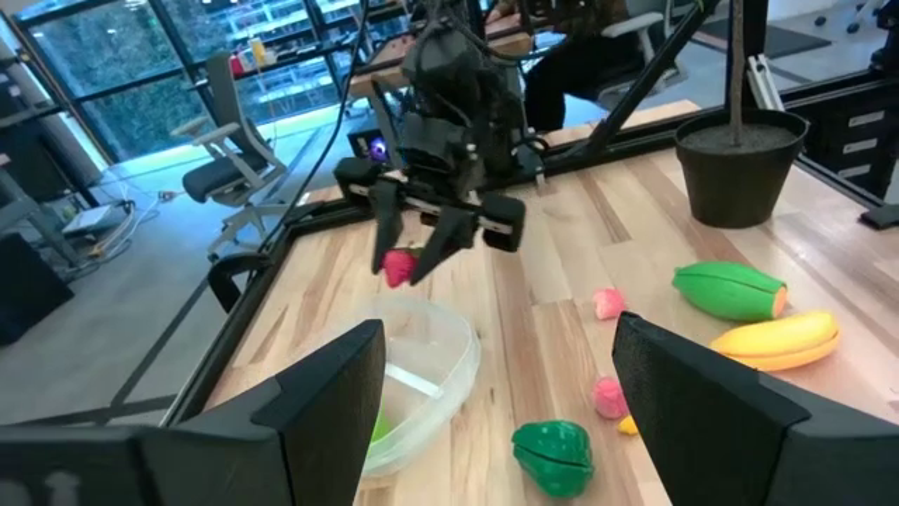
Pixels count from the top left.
Which one are the fingertips closer to: the small red strawberry seen at x=401, y=259 or the dark green toy pepper seen at x=551, y=450? The dark green toy pepper
